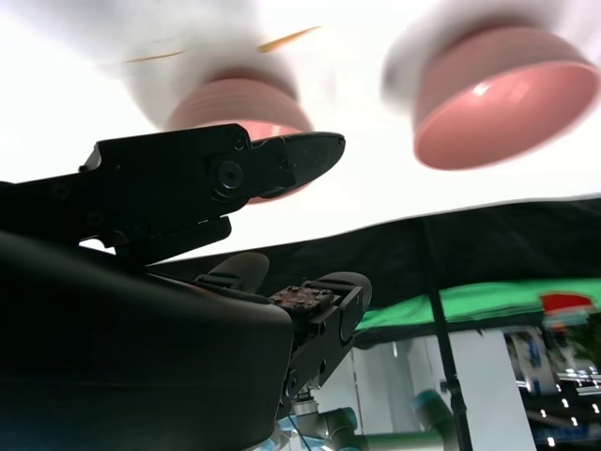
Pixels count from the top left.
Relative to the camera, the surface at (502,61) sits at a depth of 21.2 cm.
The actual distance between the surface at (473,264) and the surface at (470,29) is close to 64.1 cm.
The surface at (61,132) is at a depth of 27.6 cm.
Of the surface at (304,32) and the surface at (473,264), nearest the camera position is the surface at (304,32).
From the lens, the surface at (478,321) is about 111.8 cm away.
